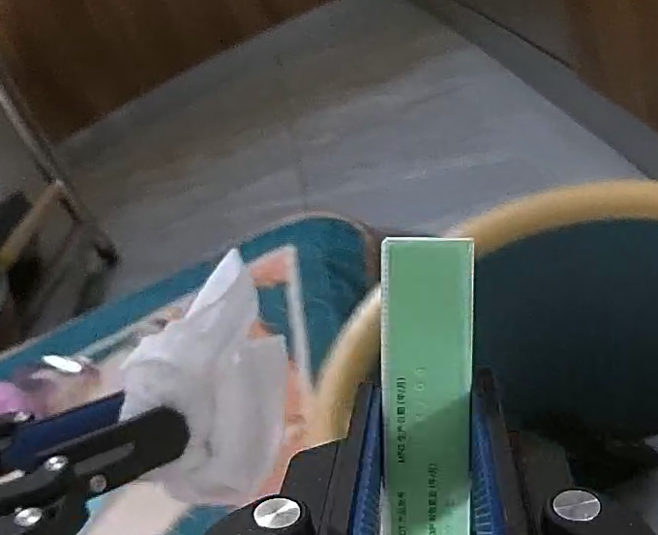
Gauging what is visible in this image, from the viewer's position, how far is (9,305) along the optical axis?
732 millimetres

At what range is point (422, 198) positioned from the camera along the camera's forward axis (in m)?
0.855

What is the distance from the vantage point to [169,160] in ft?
4.708

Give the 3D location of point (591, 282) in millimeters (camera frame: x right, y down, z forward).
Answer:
(153, 10, 326)

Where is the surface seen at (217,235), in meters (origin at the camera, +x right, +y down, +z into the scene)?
(-0.198, -0.055, 1.039)

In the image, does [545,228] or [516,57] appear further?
[516,57]

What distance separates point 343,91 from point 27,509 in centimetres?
125.1

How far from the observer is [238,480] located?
7.90 inches

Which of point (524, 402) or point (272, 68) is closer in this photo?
point (524, 402)

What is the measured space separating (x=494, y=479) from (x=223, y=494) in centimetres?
14.1

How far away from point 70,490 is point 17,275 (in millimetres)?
951

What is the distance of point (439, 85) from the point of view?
111.8 centimetres

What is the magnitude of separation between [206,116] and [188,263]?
0.694m

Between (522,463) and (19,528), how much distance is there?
0.368 ft

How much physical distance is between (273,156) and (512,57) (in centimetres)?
50.5

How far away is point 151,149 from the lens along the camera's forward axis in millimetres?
1559

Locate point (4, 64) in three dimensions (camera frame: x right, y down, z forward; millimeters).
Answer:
(-1038, -608, 1587)

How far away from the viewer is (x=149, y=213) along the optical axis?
1240mm

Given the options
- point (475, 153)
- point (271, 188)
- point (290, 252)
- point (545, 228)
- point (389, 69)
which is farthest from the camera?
point (389, 69)

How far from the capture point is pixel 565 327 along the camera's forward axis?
0.347m

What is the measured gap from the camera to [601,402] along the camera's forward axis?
376 millimetres

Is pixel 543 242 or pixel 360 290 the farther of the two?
pixel 360 290

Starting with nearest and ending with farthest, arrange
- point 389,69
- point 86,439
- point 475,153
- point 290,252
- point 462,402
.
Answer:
point 462,402, point 86,439, point 290,252, point 475,153, point 389,69
